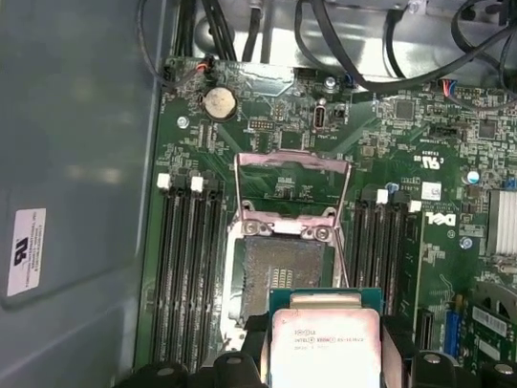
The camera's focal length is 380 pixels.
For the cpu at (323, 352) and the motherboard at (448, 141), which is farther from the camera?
The motherboard.
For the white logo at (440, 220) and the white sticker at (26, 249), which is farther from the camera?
The white logo.
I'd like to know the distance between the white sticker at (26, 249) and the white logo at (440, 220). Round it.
0.23 metres.
